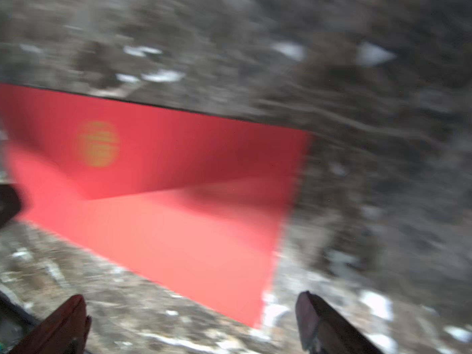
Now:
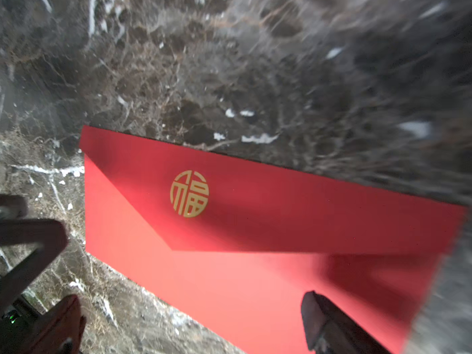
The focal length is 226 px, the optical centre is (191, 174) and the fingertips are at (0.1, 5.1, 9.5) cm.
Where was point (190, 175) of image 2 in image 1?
[99, 126]
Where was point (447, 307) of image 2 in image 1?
[316, 214]
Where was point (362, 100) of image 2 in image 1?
[249, 27]
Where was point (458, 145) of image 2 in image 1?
[325, 65]
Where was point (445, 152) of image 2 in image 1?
[315, 72]
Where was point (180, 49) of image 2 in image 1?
out of view
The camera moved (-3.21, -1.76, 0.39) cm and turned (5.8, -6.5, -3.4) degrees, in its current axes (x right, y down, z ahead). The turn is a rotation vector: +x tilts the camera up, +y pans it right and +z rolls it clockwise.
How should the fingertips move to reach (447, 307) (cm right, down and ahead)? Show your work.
In image 1: (316, 214)
Lens distortion: small
Without the rotation = (316, 214) rotated by (-5.8, 6.5, 3.4) degrees = (352, 251)
Disparity in x = 352 − 447 = -95 px
Pixels from centre = 352 − 191 = 161 px
Depth = (focal length × move right − pixels from centre × move ahead) / disparity = (226 × (-3.21) − 161 × 0.39) / (-95) = (-725.46 − 62.79) / (-95) = -788.25 / (-95) = 8.3 cm
Right of the camera ≈ 9.4 cm
Down from the camera ≈ 4.6 cm
From the fingertips = (right, down, depth) − fingertips = (9.4, 4.6, 8.3) − (0.1, 5.1, 9.5) = (9.3, -0.5, -1.2) cm
Is that point where the fingertips would close? no
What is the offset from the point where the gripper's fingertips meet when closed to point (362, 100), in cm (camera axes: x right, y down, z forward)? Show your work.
In image 1: (249, 27)
Lens distortion: small
Without the rotation = (249, 27) rotated by (-5.8, 6.5, 3.4) degrees = (281, 57)
Disparity in x = 281 − 362 = -81 px
Pixels from centre = 281 − 191 = 90 px
Depth = (focal length × move right − pixels from centre × move ahead) / disparity = (226 × (-3.21) − 90 × 0.39) / (-81) = (-725.46 − 35.1) / (-81) = -760.56 / (-81) = 9.4 cm
Right of the camera ≈ 7.1 cm
Down from the camera ≈ -2.9 cm
From the fingertips = (right, down, depth) − fingertips = (7.1, -2.9, 9.4) − (0.1, 5.1, 9.5) = (7.0, -8.0, -0.1) cm
Is that point where the fingertips would close? no
